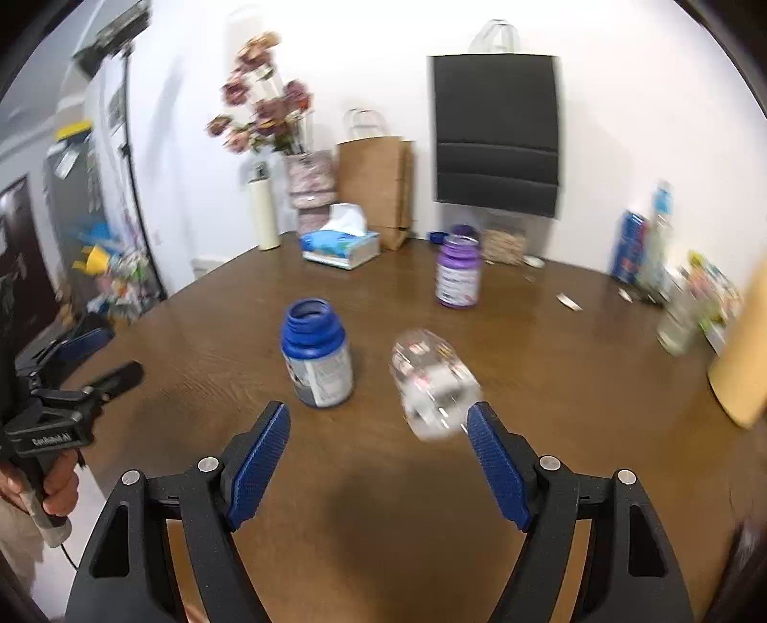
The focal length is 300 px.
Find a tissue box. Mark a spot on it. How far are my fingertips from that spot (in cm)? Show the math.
Where the fingertips would meet: pixel (382, 406), depth ~ 12.9 cm
Tissue box: pixel (360, 249), depth ~ 57.4 cm
Forward = object depth - fingertip depth = 57.4 - 12.9 = 44.5 cm
Right of the fingertips ~ -3.9 cm
Down from the fingertips ~ -18.6 cm
Distance = sqrt(forward**2 + right**2 + down**2) = sqrt(44.5**2 + (-3.9)**2 + (-18.6)**2) = 48.4 cm
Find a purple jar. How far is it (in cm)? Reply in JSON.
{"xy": [459, 262], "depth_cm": 39.6}
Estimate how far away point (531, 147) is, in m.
0.398
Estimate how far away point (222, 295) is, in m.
0.517
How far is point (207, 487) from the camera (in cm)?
6.1
